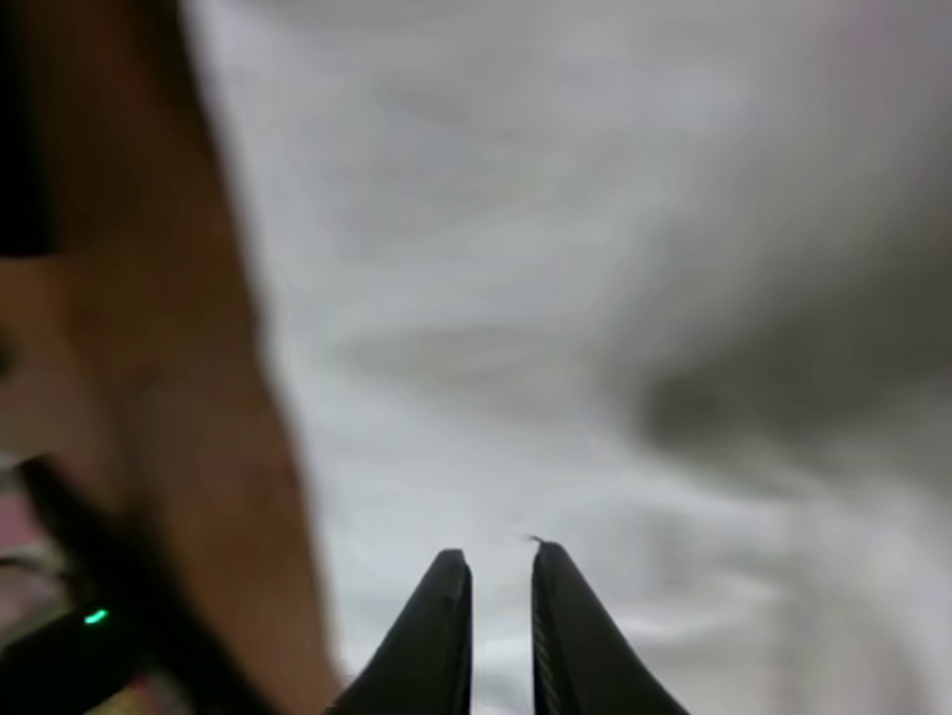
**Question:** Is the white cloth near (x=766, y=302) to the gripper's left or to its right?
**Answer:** My answer: right.

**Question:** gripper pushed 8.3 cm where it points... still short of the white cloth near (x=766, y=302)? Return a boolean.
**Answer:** False

